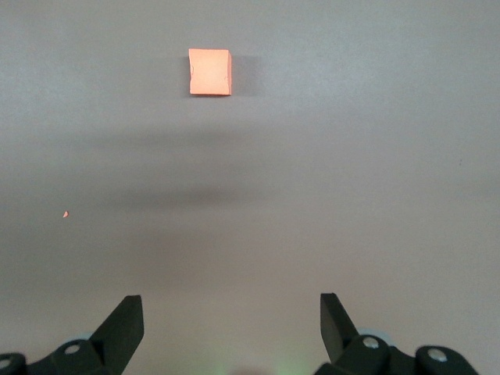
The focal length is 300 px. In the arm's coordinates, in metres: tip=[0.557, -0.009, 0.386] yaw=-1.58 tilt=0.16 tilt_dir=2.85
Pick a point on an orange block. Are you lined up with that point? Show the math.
Orange block: pixel (211, 71)
Where the gripper would land: (253, 163)
Error right in the picture ≈ -0.060 m
Error up in the picture ≈ 0.150 m
Picture right, in the arm's axes = (cos(yaw), sin(yaw)) = (cos(-1.58), sin(-1.58)) = (-0.009, -1.000)
Picture up, in the arm's axes = (-sin(yaw), cos(yaw)) = (1.000, -0.009)
Move = error right × picture right + error up × picture up = -0.060 × (-0.009, -1.000) + 0.150 × (1.000, -0.009) = (0.151, 0.059) m
Target = tip + move = (0.557, -0.009) + (0.151, 0.059) = (0.708, 0.050) m
Distance to move = √(0.151² + 0.059²) = 0.162 m
Lined up (within 0.02 m)? 0.162 ≥ 0.02, so no
